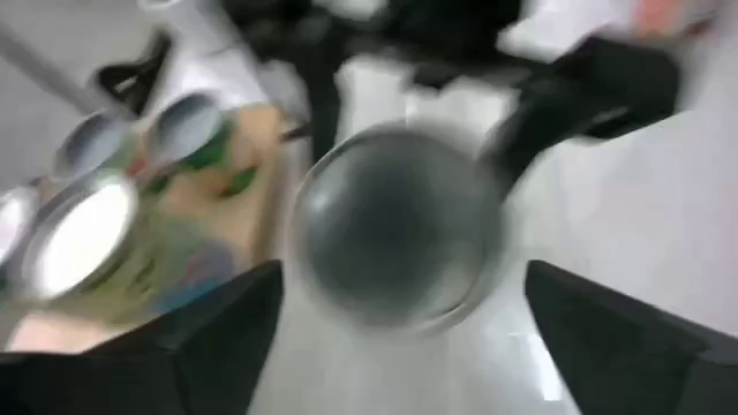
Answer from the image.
> Find the depth of the spot at [494, 99]. Tell me briefly.
Maybe 33.2 cm.
> Need to know the nearer one: the spot at [91, 280] or the spot at [720, 253]. Tell me briefly.
Should be the spot at [91, 280].
> Where along the depth axis is the spot at [160, 179], counting from the camera? Tell me briefly.
Depth: 31.2 cm.
> How far from the camera would you say the spot at [639, 100] is? Tell me briefly.
I'd estimate 13.2 cm.
> Can you tell how far the spot at [482, 52] is from the camera? Tell me briefly.
It's roughly 15.1 cm from the lens.
> How far are the spot at [482, 52] and the spot at [160, 179] from each other? Tell me briefly.
Straight line: 27.7 cm.
> Measure the spot at [494, 99] to the spot at [91, 280], straight line. Tell me briefly.
Best guess: 31.7 cm.
